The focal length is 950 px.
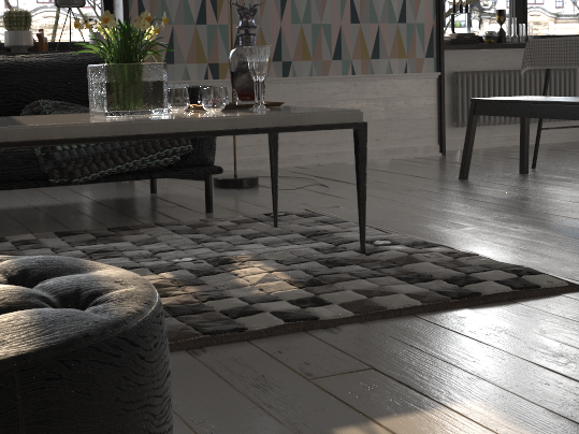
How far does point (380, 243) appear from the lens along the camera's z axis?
11.1 ft

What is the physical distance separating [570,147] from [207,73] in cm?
291

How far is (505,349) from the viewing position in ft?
7.26

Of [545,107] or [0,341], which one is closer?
[0,341]

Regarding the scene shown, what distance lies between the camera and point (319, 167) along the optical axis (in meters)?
6.25

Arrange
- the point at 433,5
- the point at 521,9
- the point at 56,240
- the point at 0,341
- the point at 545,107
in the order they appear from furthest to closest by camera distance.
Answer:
the point at 521,9 → the point at 433,5 → the point at 545,107 → the point at 56,240 → the point at 0,341

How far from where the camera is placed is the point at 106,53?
10.3 feet

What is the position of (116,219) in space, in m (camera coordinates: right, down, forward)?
(-0.77, 0.01, 4.24)

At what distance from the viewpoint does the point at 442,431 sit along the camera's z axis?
1.74 m

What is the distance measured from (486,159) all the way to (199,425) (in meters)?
5.00

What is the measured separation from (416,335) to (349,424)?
0.60 meters

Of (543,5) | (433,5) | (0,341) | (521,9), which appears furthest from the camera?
(543,5)

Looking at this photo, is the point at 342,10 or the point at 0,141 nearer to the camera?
the point at 0,141

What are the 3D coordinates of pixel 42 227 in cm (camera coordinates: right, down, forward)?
(-106, 4, 407)

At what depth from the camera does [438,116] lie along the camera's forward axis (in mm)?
6809

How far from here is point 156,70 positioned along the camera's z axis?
3.11m

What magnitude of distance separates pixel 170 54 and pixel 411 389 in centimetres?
427

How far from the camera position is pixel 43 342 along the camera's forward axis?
113 centimetres

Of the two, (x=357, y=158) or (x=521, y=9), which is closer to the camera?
(x=357, y=158)

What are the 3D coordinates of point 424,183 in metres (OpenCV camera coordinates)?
(0.75, -0.19, 5.27)

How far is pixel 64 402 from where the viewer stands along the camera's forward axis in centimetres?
112

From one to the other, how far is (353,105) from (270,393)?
472cm

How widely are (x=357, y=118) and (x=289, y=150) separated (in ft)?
10.5
